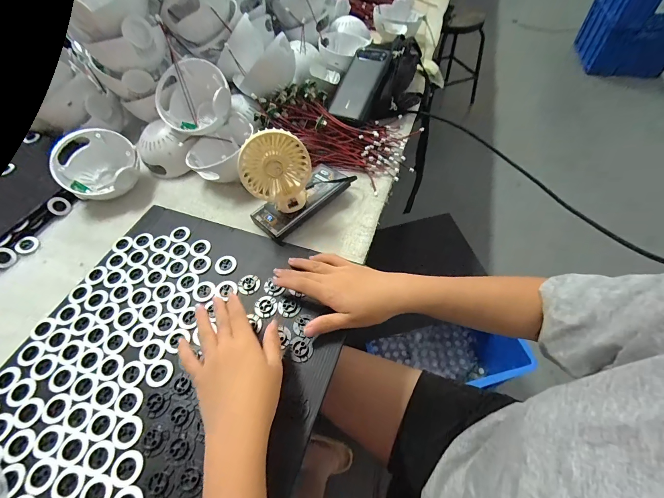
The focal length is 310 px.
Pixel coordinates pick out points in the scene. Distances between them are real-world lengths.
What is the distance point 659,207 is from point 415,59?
2051 mm

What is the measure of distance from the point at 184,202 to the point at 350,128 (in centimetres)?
30.3

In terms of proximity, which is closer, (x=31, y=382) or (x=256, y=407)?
(x=256, y=407)

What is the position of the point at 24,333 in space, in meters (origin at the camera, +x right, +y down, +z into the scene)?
(-0.372, 0.103, 0.375)

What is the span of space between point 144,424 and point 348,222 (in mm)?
340

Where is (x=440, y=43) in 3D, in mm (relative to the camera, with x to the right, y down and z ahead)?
(550, -1042, 1571)

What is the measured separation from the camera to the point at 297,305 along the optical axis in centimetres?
38.1

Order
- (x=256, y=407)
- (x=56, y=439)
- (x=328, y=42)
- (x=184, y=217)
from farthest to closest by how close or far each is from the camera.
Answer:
(x=328, y=42)
(x=184, y=217)
(x=56, y=439)
(x=256, y=407)

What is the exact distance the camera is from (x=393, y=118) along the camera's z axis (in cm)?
58.9

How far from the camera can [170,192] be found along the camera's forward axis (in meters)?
0.512

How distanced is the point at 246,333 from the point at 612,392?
0.976 ft

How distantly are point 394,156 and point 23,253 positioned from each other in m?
0.585

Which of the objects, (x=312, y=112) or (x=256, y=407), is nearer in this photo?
(x=256, y=407)

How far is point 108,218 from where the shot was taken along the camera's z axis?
1.600 ft

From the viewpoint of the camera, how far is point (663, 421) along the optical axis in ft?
0.629

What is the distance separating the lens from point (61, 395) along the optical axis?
329 mm

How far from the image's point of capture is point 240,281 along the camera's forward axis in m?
0.400

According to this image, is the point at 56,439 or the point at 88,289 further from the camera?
the point at 88,289

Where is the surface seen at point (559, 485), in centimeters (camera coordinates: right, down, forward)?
(16.0, 16.7, 21.8)

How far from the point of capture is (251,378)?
0.274m

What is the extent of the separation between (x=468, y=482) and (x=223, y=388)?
295mm

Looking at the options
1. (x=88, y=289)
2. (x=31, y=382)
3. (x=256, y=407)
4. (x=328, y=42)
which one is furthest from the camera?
(x=328, y=42)

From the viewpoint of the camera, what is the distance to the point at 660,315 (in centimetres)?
23.7
